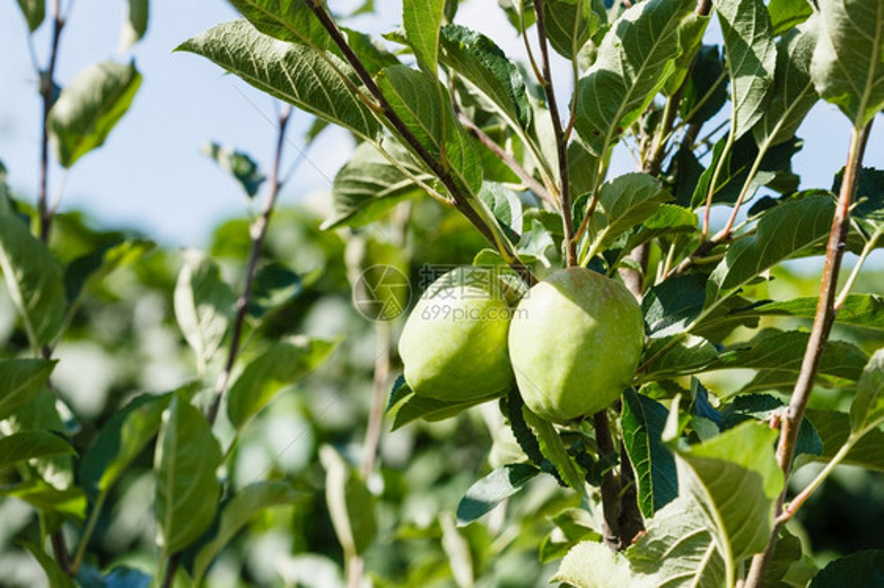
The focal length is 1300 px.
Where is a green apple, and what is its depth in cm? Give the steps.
Pixel: (574, 343)
Edge pixels: (551, 420), (598, 274)
Apparent span = sqrt((598 - 551)^2 + (420 - 274)^2) = 153 px
Real span: about 6.7 cm
Depth = focal length * real span / apparent span = 1300 * 6.7 / 153 = 56.9 cm
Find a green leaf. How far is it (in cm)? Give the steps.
Pixel: (288, 74)
Edge pixels: (202, 33), (379, 124)
Apparent span = sqrt((379 - 202)^2 + (124 - 33)^2) = 199 px
Real span: about 8.9 cm
Depth = focal length * real span / apparent span = 1300 * 8.9 / 199 = 58.1 cm
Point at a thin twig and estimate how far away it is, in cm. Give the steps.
Pixel: (250, 269)
Edge pixels: (213, 423), (288, 109)
Apparent span = sqrt((288 - 213)^2 + (423 - 109)^2) = 323 px
Real span: about 23.7 cm
Depth = focal length * real span / apparent span = 1300 * 23.7 / 323 = 95.4 cm
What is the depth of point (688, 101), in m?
0.679
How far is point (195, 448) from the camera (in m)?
0.769
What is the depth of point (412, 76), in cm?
57.5
